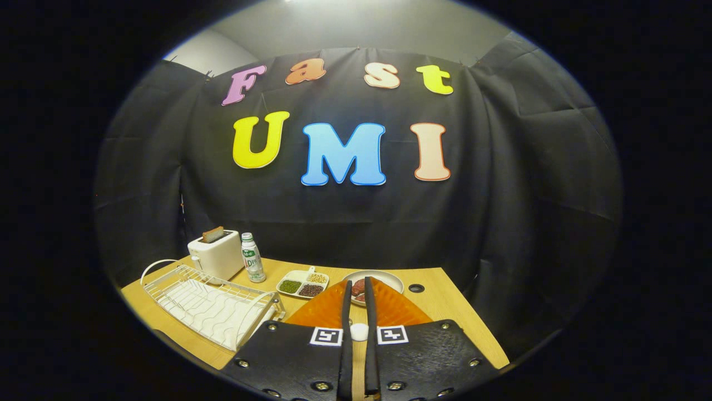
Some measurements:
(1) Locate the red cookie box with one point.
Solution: No red cookie box in view.
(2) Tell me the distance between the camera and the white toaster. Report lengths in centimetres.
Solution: 41.8
